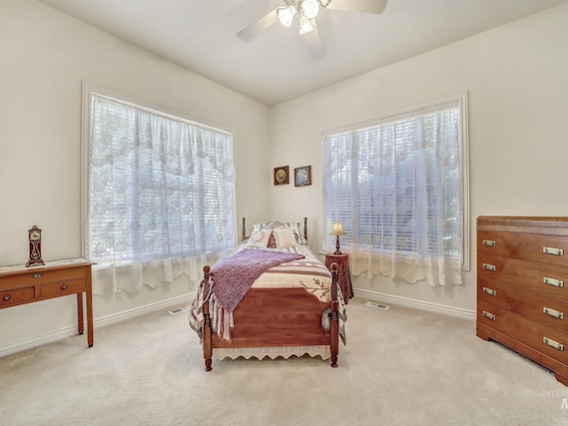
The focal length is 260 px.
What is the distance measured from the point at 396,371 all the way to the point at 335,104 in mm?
3324

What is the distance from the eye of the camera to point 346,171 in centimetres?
359

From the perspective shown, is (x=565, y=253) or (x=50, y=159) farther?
(x=50, y=159)

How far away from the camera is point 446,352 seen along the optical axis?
6.74 feet

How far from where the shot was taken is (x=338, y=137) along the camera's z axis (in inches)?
145

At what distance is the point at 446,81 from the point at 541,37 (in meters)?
0.78

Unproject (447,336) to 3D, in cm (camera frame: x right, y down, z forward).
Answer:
(153, 115, 232)

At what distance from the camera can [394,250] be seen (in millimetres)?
3123

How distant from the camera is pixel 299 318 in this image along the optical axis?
1946mm

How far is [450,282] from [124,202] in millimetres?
3689

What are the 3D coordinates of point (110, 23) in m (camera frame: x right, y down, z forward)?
(-1.70, -1.86, 2.58)

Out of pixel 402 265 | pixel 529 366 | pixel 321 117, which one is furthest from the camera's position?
pixel 321 117

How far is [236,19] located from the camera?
2.47 meters

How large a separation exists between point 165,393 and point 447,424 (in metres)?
1.69

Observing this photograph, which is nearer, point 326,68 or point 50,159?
point 50,159

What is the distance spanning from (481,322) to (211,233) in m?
3.21

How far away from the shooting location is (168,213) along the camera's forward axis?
315 centimetres

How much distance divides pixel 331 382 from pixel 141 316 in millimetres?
2283

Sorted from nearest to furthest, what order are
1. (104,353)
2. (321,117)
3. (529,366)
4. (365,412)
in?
(365,412)
(529,366)
(104,353)
(321,117)

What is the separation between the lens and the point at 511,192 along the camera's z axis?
244cm

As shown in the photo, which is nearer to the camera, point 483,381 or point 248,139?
point 483,381

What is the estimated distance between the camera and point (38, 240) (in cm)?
215

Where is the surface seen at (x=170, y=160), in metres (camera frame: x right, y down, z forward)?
(-1.38, -0.65, 3.18)
